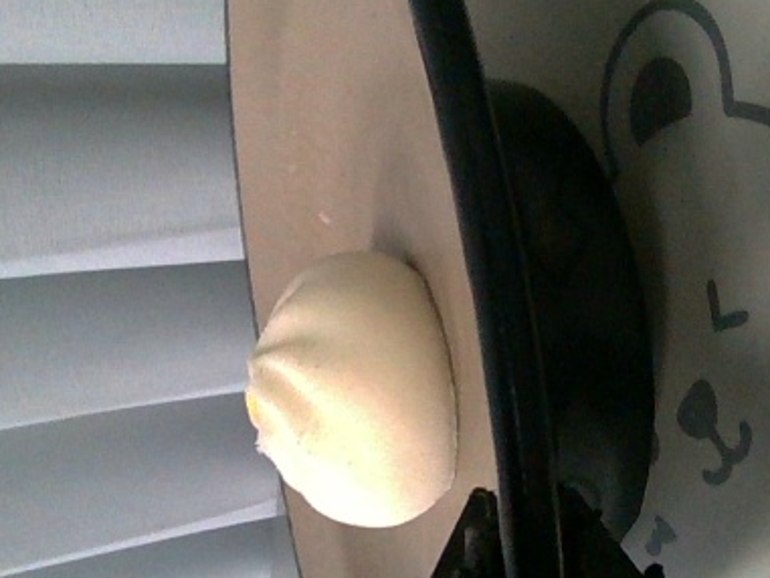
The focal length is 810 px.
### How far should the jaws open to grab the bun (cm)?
4.3 cm

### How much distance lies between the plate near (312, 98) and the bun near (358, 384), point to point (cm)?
8.5 cm

